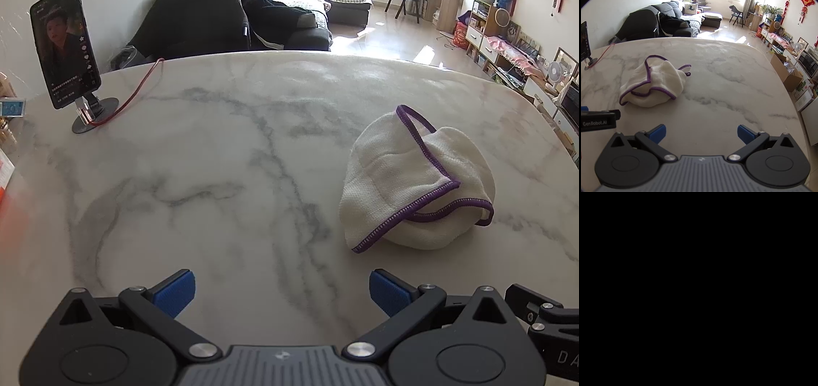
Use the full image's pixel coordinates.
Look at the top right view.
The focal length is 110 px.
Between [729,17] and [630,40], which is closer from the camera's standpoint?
[630,40]

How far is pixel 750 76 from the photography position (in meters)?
0.285

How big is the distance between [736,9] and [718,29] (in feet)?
4.752

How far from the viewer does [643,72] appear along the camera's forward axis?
0.633 feet

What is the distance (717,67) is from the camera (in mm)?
292

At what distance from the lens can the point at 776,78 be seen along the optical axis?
0.983 feet

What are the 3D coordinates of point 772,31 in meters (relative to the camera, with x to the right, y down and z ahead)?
(1.893, -1.836, 2.161)

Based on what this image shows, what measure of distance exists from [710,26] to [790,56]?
225.4cm

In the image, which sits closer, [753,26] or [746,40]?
[746,40]

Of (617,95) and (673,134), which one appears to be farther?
(617,95)

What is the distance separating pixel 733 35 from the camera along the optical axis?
2512 millimetres

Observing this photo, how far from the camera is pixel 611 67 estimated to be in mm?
263

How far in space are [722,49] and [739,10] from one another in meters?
4.592

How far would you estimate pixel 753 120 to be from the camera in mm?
201

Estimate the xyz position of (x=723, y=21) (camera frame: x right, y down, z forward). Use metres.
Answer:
(0.808, -3.039, 3.476)

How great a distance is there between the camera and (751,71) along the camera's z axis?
30.0 centimetres

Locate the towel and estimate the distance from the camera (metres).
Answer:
(655, 84), 0.178 metres

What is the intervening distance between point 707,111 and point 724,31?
3.122m
